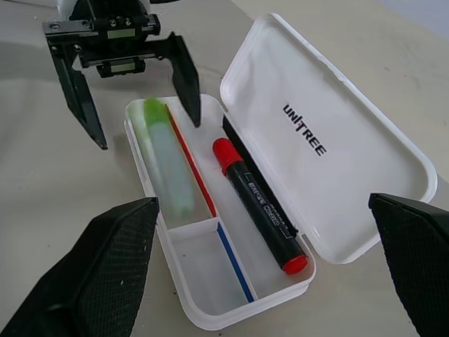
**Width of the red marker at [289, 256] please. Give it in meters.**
0.017 meters

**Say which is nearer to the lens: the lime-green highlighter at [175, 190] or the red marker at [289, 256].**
the red marker

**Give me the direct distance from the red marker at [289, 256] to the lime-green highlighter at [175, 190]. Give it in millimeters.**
99 millimeters

